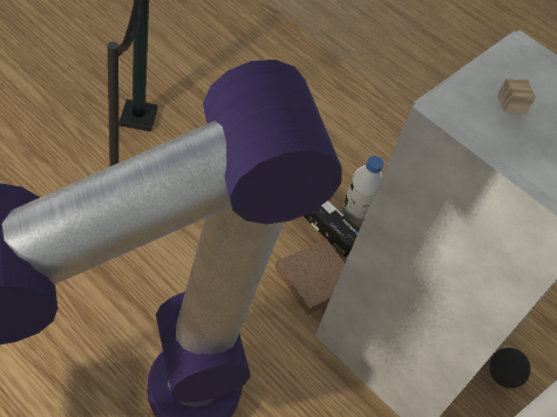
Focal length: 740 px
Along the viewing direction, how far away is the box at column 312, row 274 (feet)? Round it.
4 feet
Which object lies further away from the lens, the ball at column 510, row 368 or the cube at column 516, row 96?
The ball
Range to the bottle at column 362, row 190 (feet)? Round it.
4 feet
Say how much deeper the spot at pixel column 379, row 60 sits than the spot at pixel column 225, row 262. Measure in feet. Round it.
6 feet
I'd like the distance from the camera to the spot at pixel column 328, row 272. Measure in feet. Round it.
4 feet
